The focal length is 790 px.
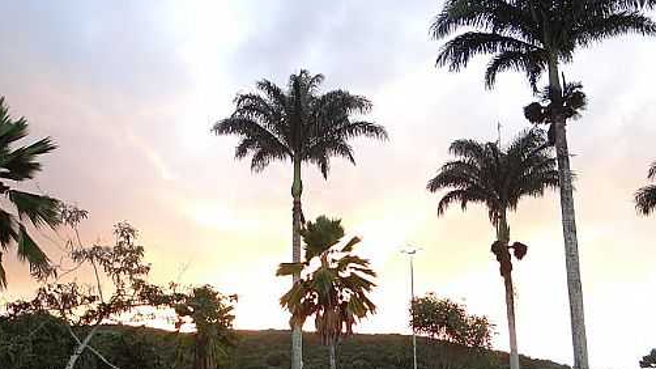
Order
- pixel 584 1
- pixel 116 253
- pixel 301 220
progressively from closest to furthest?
pixel 116 253, pixel 584 1, pixel 301 220

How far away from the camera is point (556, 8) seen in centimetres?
2841

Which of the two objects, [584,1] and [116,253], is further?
[584,1]

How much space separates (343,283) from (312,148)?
14941mm

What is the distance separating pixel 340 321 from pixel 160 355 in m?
13.2

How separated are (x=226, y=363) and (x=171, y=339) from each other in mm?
3636

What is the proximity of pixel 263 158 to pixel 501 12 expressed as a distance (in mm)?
15697

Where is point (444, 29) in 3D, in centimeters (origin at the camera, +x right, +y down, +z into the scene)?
(425, -563, 2935)

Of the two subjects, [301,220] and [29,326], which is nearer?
[29,326]

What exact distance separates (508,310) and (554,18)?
1680 centimetres

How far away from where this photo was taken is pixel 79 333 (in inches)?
1182

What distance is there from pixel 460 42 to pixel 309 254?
10.1 metres

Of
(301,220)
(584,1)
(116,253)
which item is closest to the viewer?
(116,253)

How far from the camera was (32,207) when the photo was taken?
19.4 meters

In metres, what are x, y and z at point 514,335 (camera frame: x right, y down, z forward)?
(9.29, 7.55, 39.60)

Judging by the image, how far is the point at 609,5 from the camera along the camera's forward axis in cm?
2854

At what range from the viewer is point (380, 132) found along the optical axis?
40.9m

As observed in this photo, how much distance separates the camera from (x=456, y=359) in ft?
114

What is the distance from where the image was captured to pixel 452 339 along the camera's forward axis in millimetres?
34028

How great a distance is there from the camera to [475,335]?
3426cm

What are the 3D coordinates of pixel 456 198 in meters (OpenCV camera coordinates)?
(6.72, 0.74, 41.74)

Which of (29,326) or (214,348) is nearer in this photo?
(29,326)

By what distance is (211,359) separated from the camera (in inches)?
1636
